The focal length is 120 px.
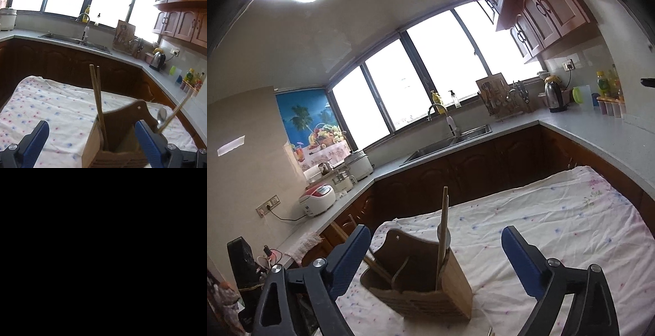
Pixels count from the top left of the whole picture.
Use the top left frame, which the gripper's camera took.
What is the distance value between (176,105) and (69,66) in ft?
3.36

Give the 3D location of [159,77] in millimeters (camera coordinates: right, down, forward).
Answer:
(564, -72, 1137)

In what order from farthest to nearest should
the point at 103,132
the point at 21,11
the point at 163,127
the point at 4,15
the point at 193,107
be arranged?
the point at 21,11 → the point at 4,15 → the point at 193,107 → the point at 163,127 → the point at 103,132

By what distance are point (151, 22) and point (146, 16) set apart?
123 mm

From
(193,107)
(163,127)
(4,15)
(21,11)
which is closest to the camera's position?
(163,127)

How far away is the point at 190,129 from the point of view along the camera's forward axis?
544 millimetres

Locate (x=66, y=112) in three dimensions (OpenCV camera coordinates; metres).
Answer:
(-0.121, 0.094, 0.382)

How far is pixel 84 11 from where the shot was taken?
159.2 cm

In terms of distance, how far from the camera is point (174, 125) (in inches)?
20.44

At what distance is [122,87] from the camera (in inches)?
54.82

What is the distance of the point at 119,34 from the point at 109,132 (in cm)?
145.7

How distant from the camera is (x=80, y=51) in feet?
3.81

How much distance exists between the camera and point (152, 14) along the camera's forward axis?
1708 millimetres

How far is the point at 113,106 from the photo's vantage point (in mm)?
500

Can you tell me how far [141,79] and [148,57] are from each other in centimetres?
54.1

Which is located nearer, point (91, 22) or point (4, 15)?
point (4, 15)

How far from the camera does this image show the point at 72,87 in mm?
517

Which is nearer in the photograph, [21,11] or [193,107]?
[193,107]

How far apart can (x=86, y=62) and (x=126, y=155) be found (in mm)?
1111

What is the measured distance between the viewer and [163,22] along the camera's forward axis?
4.622 feet

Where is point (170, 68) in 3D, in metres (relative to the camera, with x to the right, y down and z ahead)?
(0.941, -0.224, 1.532)

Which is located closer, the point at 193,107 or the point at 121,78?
the point at 193,107

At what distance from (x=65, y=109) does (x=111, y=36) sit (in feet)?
5.02
